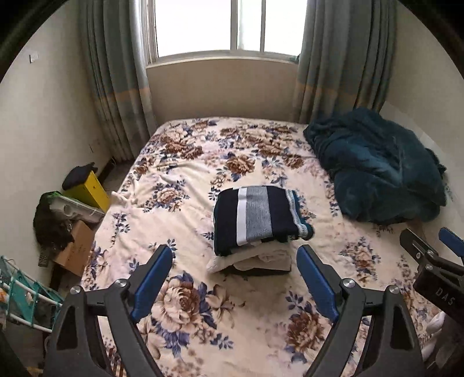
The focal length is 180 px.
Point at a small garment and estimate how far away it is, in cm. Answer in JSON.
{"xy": [252, 214], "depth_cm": 51.7}
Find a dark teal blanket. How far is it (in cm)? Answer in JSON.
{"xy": [376, 155], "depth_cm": 66.3}
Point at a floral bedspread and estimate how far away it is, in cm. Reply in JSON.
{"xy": [218, 324], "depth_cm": 45.3}
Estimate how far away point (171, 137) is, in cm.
116.1
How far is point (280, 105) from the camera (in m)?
1.366
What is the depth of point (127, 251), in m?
0.610
